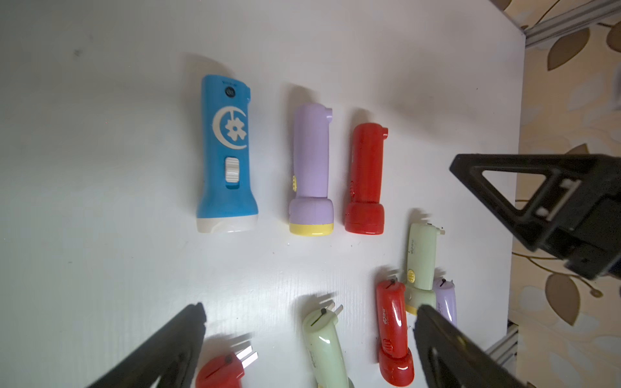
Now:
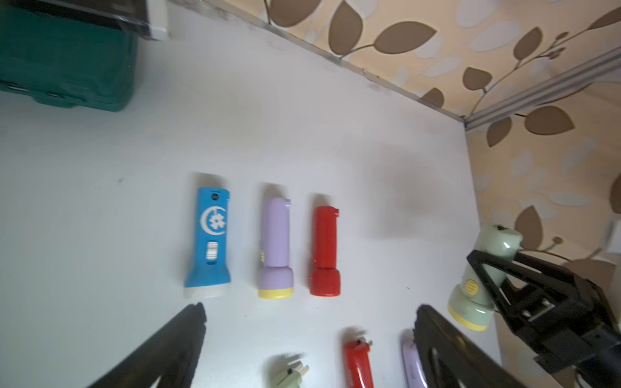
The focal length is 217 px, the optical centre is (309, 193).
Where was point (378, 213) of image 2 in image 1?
[422, 141]
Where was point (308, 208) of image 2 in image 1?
[346, 125]
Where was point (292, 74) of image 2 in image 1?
out of view
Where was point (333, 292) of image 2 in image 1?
[375, 230]
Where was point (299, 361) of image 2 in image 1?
[331, 300]
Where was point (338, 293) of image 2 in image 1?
[381, 231]
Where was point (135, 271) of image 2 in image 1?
[125, 194]
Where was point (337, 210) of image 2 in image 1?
[385, 130]
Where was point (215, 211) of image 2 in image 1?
[233, 115]
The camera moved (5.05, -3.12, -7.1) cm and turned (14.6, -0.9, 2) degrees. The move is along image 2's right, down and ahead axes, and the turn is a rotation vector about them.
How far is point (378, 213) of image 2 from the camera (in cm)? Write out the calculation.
Match in image 1: (422, 141)
Lens distortion: small
With the camera's turn undone = (422, 141) rotated by (-14.6, 0.9, -2) degrees = (422, 193)
Shift in x = 422 - 378 = 44 px
Pixels from centre = 422 - 309 = 113 px
Depth = (focal length * move right - pixels from centre * move ahead) / shift = (217 * 5.05 - 113 * (-7.1)) / 44 = (1095.85 - (-802.3)) / 44 = 1898.15 / 44 = 43.1 cm
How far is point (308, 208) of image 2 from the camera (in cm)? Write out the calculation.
Match in image 1: (346, 125)
Lens distortion: small
With the camera's turn undone = (346, 125) rotated by (-14.6, 0.9, -2) degrees = (346, 181)
Shift in x = 346 - 308 = 38 px
Pixels from centre = 346 - 309 = 37 px
Depth = (focal length * move right - pixels from centre * move ahead) / shift = (217 * 5.05 - 37 * (-7.1)) / 38 = (1095.85 - (-262.7)) / 38 = 1358.55 / 38 = 35.8 cm
